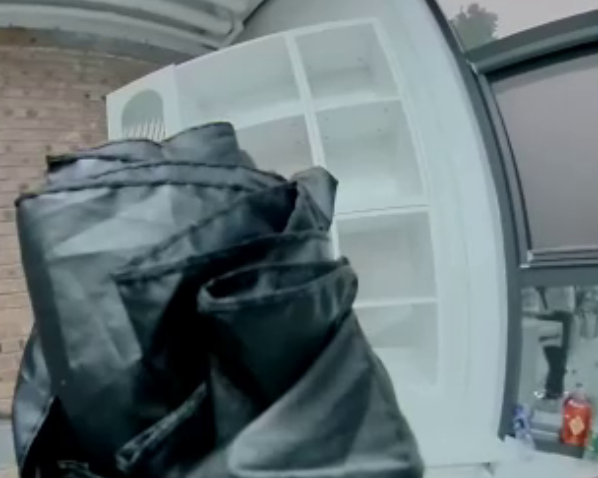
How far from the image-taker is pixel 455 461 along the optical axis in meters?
0.422

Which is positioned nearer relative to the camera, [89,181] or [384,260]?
[89,181]

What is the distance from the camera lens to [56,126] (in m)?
1.041

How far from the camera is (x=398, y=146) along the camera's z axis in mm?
1025

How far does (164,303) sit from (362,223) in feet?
2.982

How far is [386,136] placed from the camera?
1.092 m

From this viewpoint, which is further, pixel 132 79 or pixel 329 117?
pixel 132 79

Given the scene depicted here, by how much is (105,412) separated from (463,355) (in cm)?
101.4

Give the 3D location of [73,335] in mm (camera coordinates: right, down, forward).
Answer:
(-54, 21, 56)

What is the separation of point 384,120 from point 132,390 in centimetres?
110.7

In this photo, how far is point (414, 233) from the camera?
985mm

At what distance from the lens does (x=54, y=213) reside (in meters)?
0.063

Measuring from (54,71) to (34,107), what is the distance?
0.764 ft

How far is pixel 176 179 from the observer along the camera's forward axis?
82 millimetres

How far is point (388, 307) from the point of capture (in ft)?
3.611

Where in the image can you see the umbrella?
(197,351)

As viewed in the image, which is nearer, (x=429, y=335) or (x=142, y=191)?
(x=142, y=191)

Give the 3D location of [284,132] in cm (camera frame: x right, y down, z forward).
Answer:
(-3.8, -34.9, 102.4)
